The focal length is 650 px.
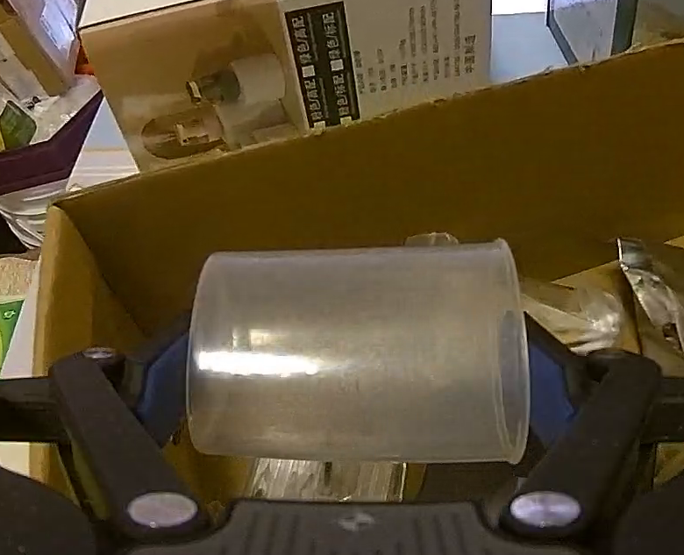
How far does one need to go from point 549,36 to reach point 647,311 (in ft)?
0.79

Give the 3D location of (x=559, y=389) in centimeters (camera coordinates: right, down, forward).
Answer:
(3.8, 2.1, 10.9)

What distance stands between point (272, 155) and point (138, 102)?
4.47 inches

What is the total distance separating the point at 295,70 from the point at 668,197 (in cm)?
17.6

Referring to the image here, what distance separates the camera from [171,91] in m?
0.27

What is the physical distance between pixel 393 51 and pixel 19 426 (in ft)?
0.76

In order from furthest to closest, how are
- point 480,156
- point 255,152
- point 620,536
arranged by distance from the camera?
point 480,156
point 255,152
point 620,536

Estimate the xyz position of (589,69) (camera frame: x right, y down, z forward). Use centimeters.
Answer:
(8.1, -6.5, 19.3)

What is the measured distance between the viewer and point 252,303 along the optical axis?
0.13m

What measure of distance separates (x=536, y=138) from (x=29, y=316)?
0.27 metres

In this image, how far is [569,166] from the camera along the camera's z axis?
0.23 metres

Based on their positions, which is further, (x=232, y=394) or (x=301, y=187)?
(x=301, y=187)

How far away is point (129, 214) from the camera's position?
0.20 metres

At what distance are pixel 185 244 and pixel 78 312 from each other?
0.05 m

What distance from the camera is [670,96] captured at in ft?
0.69

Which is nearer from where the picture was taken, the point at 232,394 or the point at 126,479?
the point at 126,479

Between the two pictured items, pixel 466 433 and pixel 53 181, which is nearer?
pixel 466 433

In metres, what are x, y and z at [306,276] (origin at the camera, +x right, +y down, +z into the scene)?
(-0.007, 0.000, 0.137)

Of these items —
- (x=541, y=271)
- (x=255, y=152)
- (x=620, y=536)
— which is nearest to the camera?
(x=620, y=536)

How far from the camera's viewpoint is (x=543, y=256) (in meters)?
0.27

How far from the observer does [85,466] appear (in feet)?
0.24

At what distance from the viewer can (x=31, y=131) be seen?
2.516 ft

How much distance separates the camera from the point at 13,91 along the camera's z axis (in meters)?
0.75
